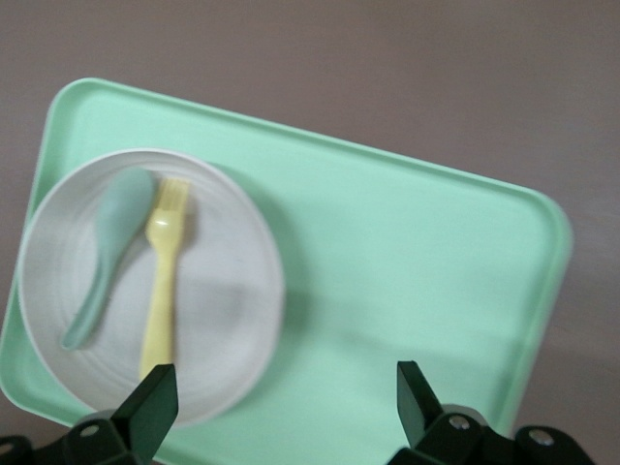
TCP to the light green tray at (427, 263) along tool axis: 9 cm
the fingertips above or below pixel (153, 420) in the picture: above
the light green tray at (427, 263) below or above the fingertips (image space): above
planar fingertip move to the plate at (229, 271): left: 5 cm and up: 2 cm
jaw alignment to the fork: left: 9 cm and up: 6 cm
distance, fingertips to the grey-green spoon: 17 cm
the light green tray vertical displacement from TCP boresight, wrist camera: up: 3 cm
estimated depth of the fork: 26 cm
